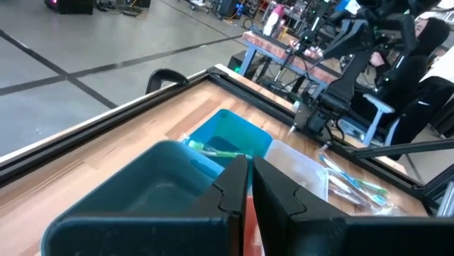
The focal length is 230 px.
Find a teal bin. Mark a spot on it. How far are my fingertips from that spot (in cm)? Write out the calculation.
Where the fingertips would meet: pixel (249, 170), depth ≈ 11.0 cm
Teal bin: pixel (228, 134), depth ≈ 52.1 cm
Ahead = object depth - fingertip depth = 52.1 - 11.0 = 41.1 cm
Right of the fingertips ≈ -1.1 cm
Down from the fingertips ≈ -1.0 cm
Distance = √(ahead² + right² + down²) = √(41.1² + (-1.1)² + (-1.0)²) = 41.1 cm
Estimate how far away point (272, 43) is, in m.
1.713
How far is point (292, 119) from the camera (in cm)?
72.8
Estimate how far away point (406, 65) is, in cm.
159.8
